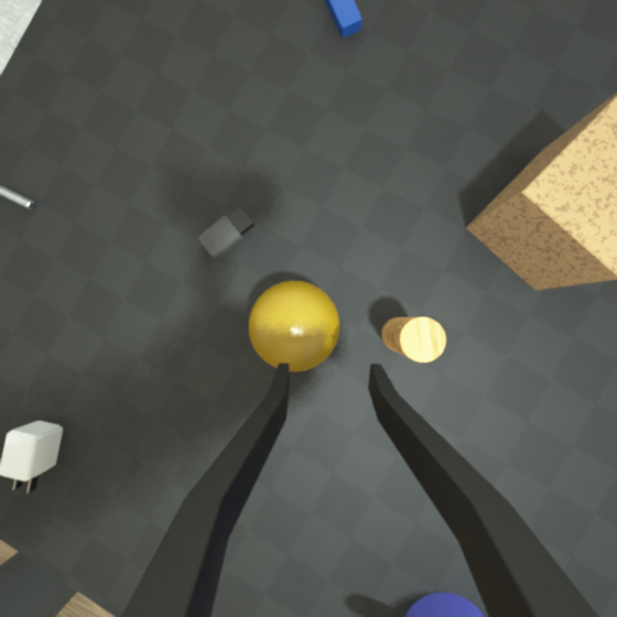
<question>How do the plug at [226, 234] and the cylinder at [414, 337] compare, which is closer to the camera? Tell me briefly.</question>
<answer>The cylinder, by the look of it.</answer>
<question>How do the box at [561, 208] and the spot at pixel [366, 531] compare, which is closer to the camera? Tell me briefly.</question>
<answer>The box at [561, 208], by the look of it.</answer>
<question>How do the spot at pixel [4, 515] and the ball at [294, 325] compare, which is closer to the camera? Tell me briefly.</question>
<answer>The ball at [294, 325], by the look of it.</answer>
<question>The box at [561, 208] from the plug at [226, 234], distance? Tell me briefly.</question>
<answer>Around 9.0 in, point to point.</answer>
